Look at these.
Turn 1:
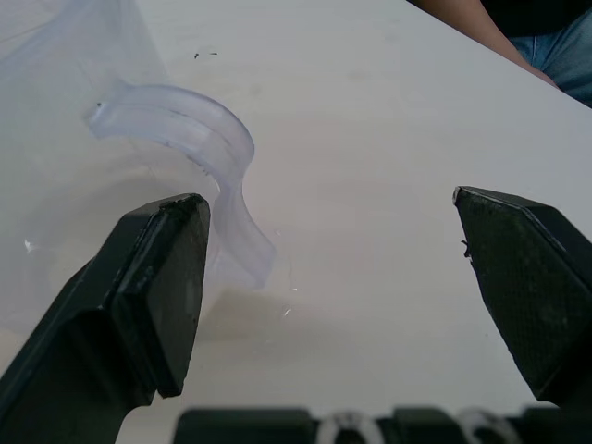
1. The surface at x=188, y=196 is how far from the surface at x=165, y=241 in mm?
About 27 millimeters apart.
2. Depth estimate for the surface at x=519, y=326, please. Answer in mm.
Depth: 71 millimeters.
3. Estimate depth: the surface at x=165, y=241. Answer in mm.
Depth: 67 millimeters.
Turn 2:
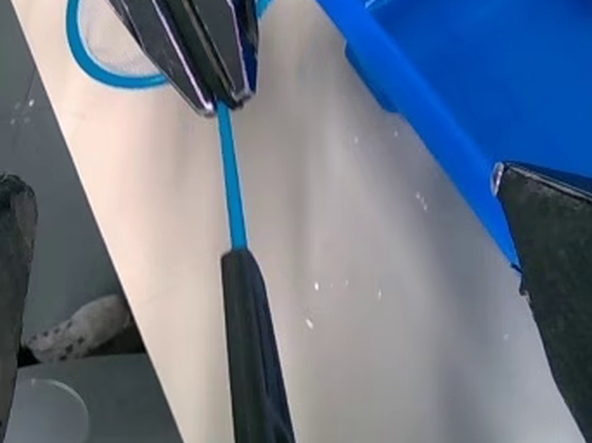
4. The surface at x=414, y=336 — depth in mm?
Its depth is about 246 millimeters.
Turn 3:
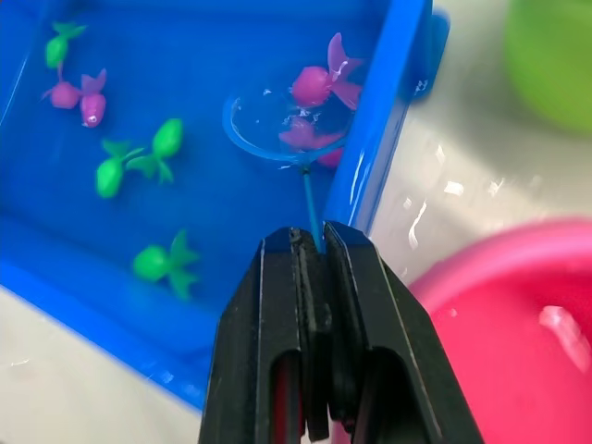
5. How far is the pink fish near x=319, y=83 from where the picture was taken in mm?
Roughly 180 millimeters.
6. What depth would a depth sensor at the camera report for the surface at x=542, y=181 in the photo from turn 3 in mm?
I'd estimate 169 millimeters.
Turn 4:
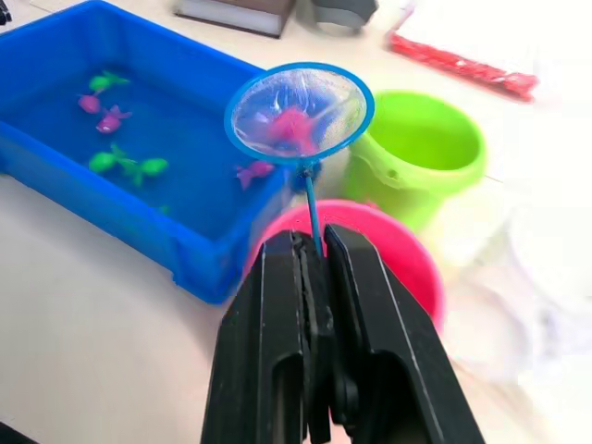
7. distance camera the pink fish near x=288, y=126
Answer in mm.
The camera is 183 millimeters from the pink fish near x=288, y=126.
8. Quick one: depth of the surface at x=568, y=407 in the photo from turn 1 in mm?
Estimated at 60 millimeters.
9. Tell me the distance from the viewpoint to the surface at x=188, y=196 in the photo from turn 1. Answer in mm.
92 millimeters, roughly.
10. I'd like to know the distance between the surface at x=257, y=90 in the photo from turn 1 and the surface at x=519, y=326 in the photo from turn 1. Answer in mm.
Approximately 186 millimeters.
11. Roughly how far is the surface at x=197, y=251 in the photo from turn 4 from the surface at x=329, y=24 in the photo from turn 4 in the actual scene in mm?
~513 millimeters
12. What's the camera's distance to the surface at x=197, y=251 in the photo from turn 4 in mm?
It's about 224 millimeters away.
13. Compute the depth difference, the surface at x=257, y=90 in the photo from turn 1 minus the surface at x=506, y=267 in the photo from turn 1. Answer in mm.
The gap is 139 millimeters.
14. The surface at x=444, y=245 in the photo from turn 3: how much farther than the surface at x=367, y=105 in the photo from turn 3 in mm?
56 millimeters farther.
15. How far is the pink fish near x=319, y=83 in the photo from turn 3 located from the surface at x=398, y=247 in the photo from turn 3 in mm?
About 91 millimeters, straight-line.
